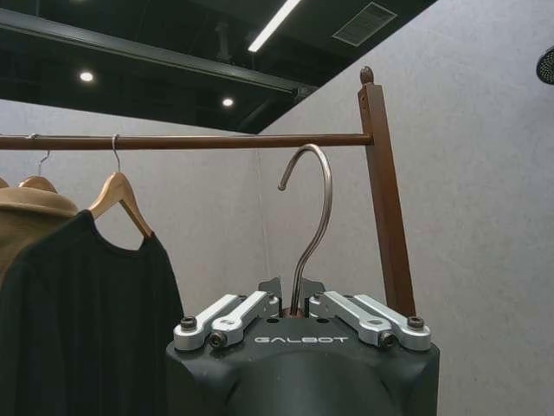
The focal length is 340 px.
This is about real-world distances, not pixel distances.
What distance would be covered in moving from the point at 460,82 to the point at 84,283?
1430 millimetres

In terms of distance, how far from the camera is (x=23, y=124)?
191.8cm

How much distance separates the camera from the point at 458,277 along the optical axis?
1297mm

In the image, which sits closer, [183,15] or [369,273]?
[369,273]

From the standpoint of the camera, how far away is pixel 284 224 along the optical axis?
2.330 m

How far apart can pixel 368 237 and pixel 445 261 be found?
16.32 inches

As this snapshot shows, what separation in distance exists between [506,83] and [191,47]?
13.684ft

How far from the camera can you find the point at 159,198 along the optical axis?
2.213m

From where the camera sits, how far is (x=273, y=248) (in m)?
2.449

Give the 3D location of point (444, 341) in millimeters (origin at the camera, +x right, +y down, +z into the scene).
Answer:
(676, 517, 1323)

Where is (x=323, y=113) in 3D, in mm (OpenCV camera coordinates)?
(293, -561, 1969)

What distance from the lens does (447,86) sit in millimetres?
1340

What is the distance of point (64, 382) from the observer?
339 mm

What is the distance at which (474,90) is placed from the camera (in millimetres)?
1249

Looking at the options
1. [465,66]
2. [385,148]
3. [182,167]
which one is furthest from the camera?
[182,167]

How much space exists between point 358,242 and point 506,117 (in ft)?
2.805

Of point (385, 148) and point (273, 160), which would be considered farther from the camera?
point (273, 160)

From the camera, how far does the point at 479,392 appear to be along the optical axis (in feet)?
4.010

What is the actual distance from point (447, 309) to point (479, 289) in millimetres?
162

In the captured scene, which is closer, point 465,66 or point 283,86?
point 465,66

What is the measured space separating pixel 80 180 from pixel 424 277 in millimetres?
1863

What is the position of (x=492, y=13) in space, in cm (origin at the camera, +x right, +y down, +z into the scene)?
(78.5, -70.3, 119.8)

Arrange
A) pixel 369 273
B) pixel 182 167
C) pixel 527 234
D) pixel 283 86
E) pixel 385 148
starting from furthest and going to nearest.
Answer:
pixel 283 86, pixel 182 167, pixel 369 273, pixel 527 234, pixel 385 148
